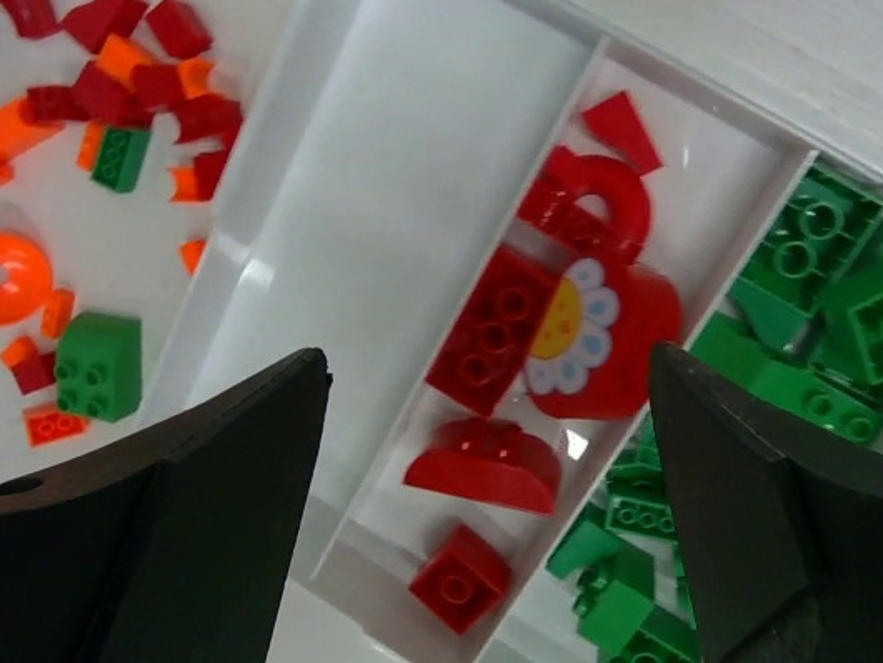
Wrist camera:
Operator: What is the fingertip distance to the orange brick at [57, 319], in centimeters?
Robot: 27.7 cm
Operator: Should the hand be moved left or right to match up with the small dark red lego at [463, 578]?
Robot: left
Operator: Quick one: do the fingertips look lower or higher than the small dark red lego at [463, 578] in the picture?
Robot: higher
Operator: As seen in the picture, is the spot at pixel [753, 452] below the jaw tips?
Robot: yes
